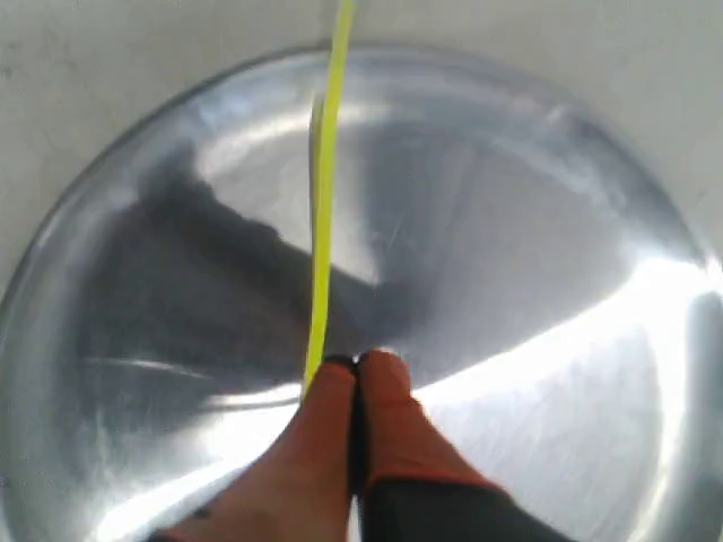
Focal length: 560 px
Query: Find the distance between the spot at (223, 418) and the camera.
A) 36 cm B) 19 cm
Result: B) 19 cm
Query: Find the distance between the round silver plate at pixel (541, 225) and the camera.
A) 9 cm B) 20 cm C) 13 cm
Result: B) 20 cm
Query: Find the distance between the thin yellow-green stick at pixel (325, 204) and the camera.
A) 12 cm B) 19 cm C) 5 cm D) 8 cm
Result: B) 19 cm
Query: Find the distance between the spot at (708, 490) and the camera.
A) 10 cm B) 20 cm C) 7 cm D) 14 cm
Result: B) 20 cm
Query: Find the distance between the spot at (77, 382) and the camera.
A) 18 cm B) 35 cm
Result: A) 18 cm
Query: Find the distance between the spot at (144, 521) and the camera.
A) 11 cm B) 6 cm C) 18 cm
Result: C) 18 cm
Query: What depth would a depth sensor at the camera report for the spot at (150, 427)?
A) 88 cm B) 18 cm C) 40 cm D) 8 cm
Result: B) 18 cm
